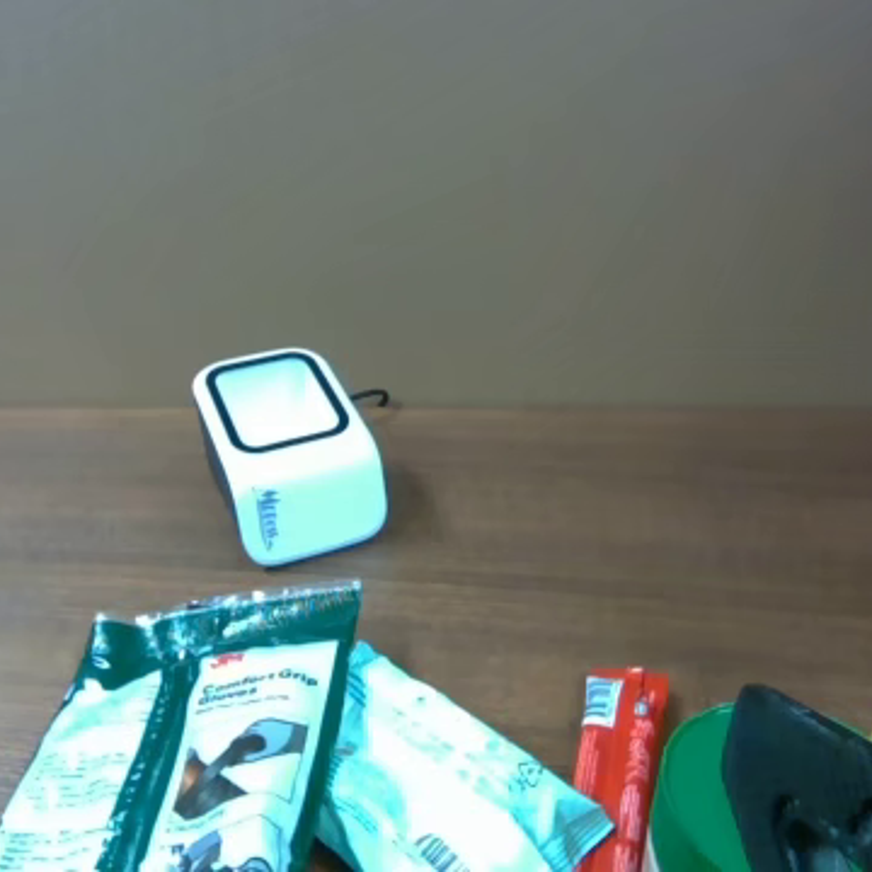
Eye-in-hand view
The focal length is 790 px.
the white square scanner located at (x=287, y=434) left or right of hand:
Left.
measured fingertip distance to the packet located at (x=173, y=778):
0.223 m.
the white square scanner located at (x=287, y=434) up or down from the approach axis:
Down.
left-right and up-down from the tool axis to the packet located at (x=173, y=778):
0.064 m to the left, 0.164 m down.
